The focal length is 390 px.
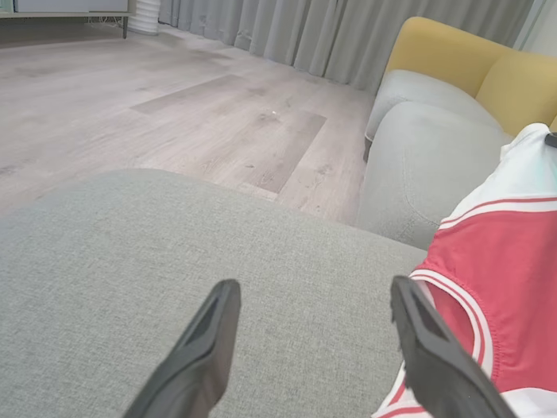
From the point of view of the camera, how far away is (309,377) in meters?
0.23

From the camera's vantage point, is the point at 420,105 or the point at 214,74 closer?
the point at 420,105

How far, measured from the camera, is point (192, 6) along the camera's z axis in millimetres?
3656

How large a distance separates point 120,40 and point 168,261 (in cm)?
284.2

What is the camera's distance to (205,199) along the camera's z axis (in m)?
0.43

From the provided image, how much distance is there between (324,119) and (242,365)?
219.3 centimetres

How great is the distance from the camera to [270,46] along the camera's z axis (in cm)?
362.4

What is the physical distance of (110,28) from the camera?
118.24 inches

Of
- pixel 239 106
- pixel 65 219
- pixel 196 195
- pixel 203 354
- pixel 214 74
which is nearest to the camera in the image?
pixel 203 354

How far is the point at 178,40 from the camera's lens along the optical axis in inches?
129.02

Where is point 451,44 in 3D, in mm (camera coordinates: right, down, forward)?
(1114, -1055, 2524)

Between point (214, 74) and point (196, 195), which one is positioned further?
point (214, 74)

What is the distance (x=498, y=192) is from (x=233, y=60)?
303.1cm

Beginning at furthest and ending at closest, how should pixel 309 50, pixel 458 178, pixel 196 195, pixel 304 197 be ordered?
pixel 309 50
pixel 304 197
pixel 458 178
pixel 196 195

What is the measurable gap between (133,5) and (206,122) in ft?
5.00

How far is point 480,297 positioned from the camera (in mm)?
283

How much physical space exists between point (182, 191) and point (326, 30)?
3.42 metres

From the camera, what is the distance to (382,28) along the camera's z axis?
3.36 m

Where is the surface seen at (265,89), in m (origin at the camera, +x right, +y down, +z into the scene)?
(-0.075, -0.759, 2.608)

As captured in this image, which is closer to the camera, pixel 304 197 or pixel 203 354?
pixel 203 354

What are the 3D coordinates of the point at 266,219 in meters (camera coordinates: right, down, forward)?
(-0.012, 0.012, 0.415)

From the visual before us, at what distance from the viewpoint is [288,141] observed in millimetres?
1806

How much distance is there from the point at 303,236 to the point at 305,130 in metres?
1.69
